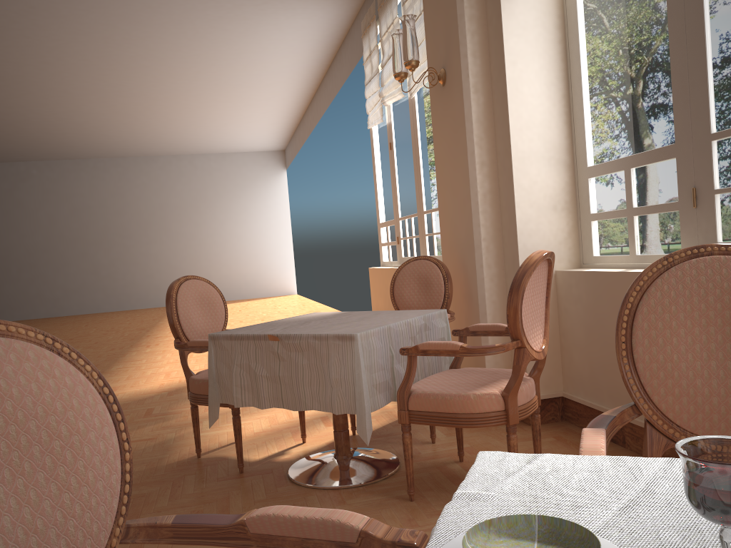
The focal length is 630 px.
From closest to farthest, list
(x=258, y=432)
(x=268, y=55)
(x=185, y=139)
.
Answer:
(x=258, y=432) → (x=268, y=55) → (x=185, y=139)

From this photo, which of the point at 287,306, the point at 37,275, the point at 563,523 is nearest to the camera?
the point at 563,523

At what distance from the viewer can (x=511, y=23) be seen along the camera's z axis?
10.6ft

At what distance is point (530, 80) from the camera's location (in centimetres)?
326

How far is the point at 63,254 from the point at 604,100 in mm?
15974

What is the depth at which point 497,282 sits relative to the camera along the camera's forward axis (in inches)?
136

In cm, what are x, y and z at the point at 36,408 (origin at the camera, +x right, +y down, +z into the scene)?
(-40, 15, 77)

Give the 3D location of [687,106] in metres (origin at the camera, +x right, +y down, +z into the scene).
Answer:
(1.27, -0.69, 2.50)

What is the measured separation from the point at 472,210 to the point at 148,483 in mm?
2118

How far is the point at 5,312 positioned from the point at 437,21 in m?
15.8

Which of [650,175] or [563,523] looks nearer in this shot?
[563,523]

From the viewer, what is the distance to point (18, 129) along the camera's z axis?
1261 cm

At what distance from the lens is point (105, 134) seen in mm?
13691

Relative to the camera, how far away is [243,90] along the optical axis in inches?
437

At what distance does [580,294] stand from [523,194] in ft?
1.93

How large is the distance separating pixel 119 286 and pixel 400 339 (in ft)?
50.8

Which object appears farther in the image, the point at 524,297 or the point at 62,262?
the point at 62,262

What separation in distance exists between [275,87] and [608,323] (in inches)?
368

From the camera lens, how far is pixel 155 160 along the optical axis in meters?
16.7

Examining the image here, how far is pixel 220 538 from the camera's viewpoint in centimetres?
89

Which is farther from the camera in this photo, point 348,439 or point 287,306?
point 287,306

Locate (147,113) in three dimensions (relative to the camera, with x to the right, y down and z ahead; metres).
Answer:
(-4.20, -3.24, 12.19)

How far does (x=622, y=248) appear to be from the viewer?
3.00m
